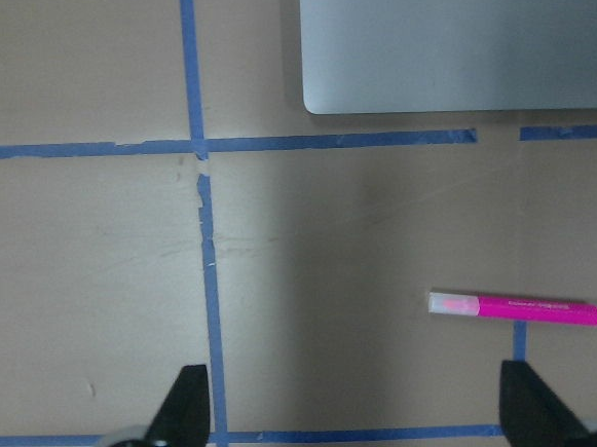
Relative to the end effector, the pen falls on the right.
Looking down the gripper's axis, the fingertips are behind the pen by 20.0 centimeters.
